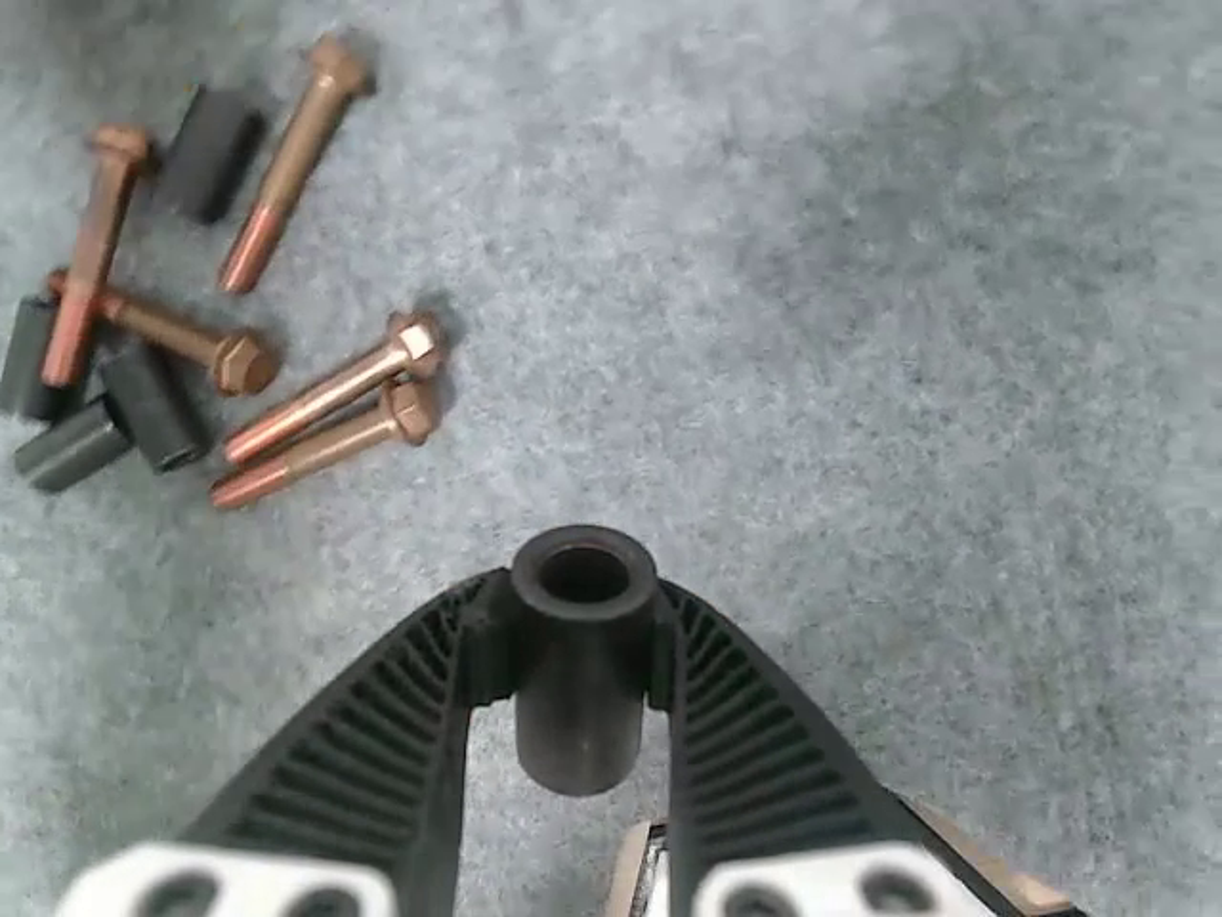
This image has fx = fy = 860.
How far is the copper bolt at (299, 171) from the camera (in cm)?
24.0
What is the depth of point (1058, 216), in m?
0.226
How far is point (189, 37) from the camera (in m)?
0.250
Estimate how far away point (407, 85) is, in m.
0.243
